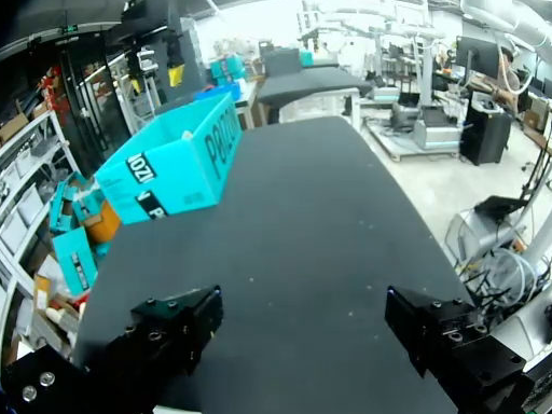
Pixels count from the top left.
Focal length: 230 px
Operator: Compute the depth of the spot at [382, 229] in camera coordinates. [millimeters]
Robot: Estimated at 333mm.
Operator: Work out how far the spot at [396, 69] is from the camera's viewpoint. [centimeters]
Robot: The depth is 294.3cm.
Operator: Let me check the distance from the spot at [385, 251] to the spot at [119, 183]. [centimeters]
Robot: Approximately 53.8cm.
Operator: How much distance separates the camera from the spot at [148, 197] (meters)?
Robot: 0.448m.
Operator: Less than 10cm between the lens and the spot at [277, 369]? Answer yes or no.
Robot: no
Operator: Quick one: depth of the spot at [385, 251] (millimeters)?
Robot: 299mm or so.
